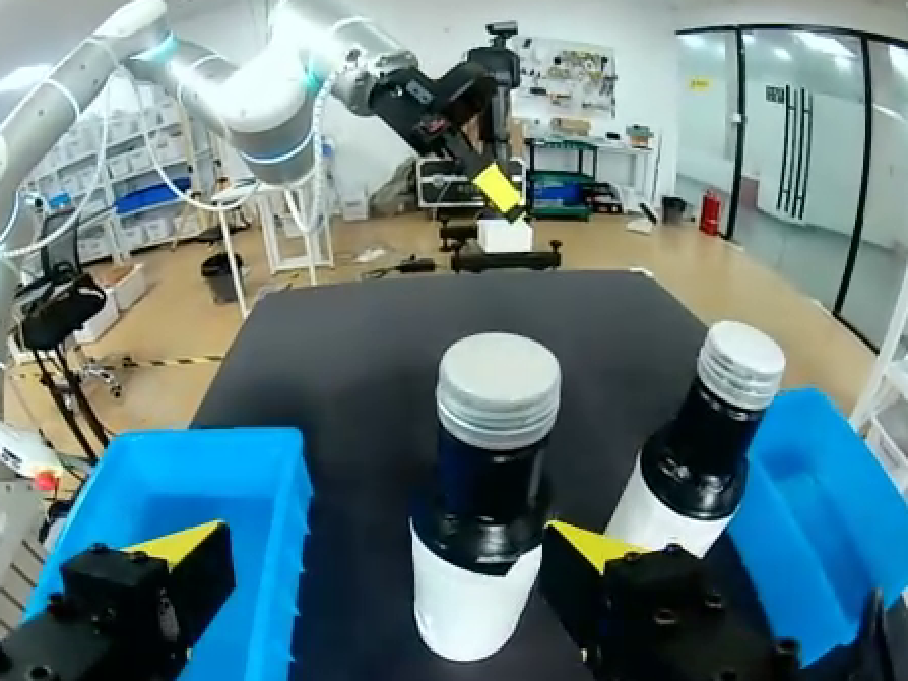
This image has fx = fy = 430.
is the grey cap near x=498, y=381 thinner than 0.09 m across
Yes.
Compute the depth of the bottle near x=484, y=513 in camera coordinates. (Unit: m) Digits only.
0.147
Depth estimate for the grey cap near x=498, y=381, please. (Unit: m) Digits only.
0.126
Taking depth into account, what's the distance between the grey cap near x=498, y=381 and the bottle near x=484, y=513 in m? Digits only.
0.052
